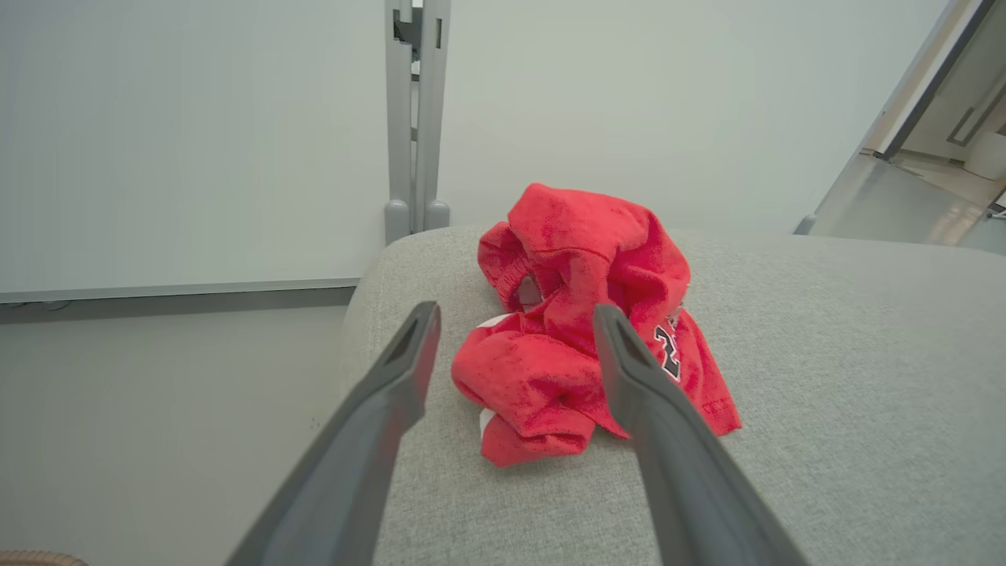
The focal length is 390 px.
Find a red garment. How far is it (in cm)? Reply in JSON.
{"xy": [581, 240], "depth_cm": 17.2}
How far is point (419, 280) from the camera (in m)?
0.315
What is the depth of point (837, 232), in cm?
176.4
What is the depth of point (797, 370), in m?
0.259
